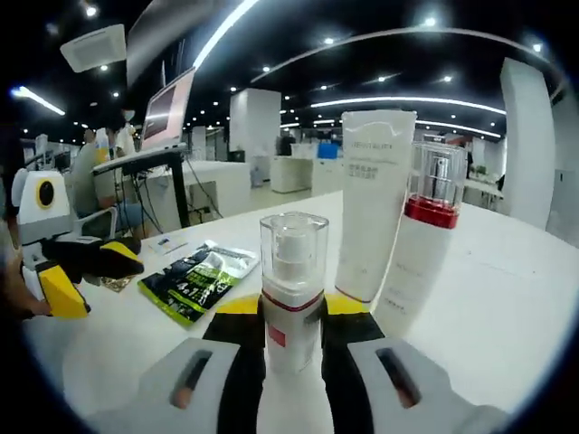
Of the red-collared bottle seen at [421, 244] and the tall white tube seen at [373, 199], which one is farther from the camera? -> the tall white tube
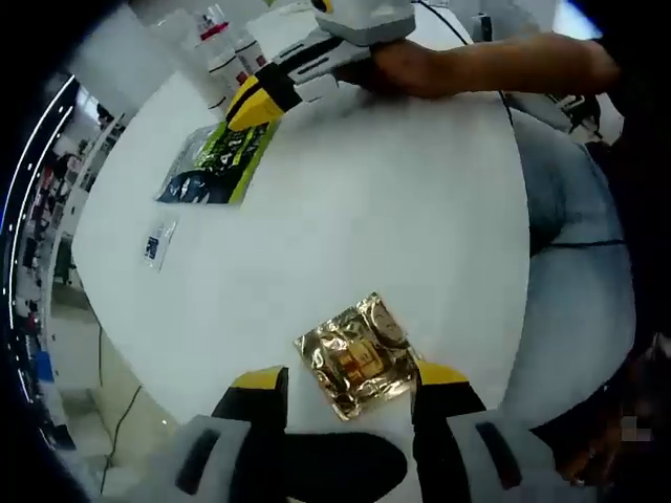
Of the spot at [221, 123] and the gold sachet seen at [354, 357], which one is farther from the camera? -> the spot at [221, 123]
